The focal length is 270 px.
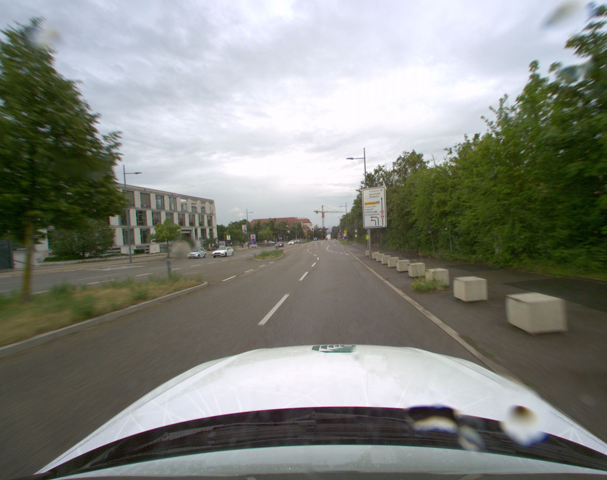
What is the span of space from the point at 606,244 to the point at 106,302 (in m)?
13.7

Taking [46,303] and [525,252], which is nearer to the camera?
[46,303]

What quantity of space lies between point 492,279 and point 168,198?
76.5 m

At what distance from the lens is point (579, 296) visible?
506cm

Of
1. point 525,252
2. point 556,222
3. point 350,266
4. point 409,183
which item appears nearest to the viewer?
point 556,222

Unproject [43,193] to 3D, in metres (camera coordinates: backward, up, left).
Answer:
(-7.75, 1.17, 6.64)

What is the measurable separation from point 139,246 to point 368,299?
66.9 metres

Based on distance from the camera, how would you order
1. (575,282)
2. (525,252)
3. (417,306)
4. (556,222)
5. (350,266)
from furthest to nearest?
1. (350,266)
2. (525,252)
3. (556,222)
4. (575,282)
5. (417,306)

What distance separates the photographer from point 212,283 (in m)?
10.8

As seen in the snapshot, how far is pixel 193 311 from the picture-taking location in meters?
6.42

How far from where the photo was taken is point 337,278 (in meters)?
10.6

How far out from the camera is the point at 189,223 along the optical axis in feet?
260

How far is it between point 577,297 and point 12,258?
36419 millimetres

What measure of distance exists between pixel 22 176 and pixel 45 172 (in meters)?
0.43

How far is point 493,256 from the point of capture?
10.4 m

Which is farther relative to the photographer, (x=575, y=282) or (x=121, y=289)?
(x=121, y=289)

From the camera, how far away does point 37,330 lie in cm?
500

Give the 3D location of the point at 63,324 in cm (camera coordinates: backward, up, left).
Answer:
(-533, -149, 425)

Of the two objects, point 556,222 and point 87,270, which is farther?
point 87,270

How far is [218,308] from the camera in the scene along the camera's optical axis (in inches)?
259

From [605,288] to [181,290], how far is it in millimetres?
10930

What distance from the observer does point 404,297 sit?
6772 millimetres

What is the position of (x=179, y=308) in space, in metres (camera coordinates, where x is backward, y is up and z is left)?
(-6.80, -1.62, 2.90)
